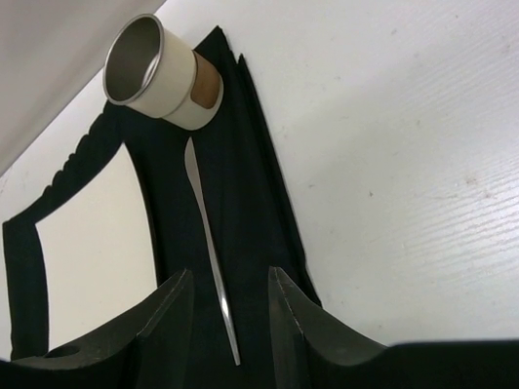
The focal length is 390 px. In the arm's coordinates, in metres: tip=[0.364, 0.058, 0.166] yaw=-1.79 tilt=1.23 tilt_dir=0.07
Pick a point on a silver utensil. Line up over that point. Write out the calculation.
Silver utensil: at (213, 254)
Spot straight below the gripper: (368, 295)
Error right in the picture ≈ -0.128 m
Error up in the picture ≈ 0.042 m
Picture right, in the arm's axes = (cos(yaw), sin(yaw)) = (cos(-1.79), sin(-1.79)) = (-0.217, -0.976)
Picture up, in the arm's axes = (-sin(yaw), cos(yaw)) = (0.976, -0.217)
Move = error right × picture right + error up × picture up = -0.128 × (-0.217, -0.976) + 0.042 × (0.976, -0.217) = (0.069, 0.116) m
Goal = tip + move = (0.364, 0.058) + (0.069, 0.116) = (0.433, 0.174) m
Distance to move = √(0.069² + 0.116²) = 0.135 m
Lined up before the move (within 0.02 m)? 0.135 ≥ 0.02, so no
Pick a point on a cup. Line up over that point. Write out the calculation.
Cup: at (156, 72)
Spot straight below the gripper: (368, 295)
Error right in the picture ≈ -0.110 m
Error up in the picture ≈ 0.168 m
Picture right, in the arm's axes = (cos(yaw), sin(yaw)) = (cos(-1.79), sin(-1.79)) = (-0.217, -0.976)
Picture up, in the arm's axes = (-sin(yaw), cos(yaw)) = (0.976, -0.217)
Move = error right × picture right + error up × picture up = -0.110 × (-0.217, -0.976) + 0.168 × (0.976, -0.217) = (0.188, 0.071) m
Goal = tip + move = (0.364, 0.058) + (0.188, 0.071) = (0.552, 0.129) m
Distance to move = √(0.188² + 0.071²) = 0.201 m
Lined up before the move (within 0.02 m)? 0.201 ≥ 0.02, so no
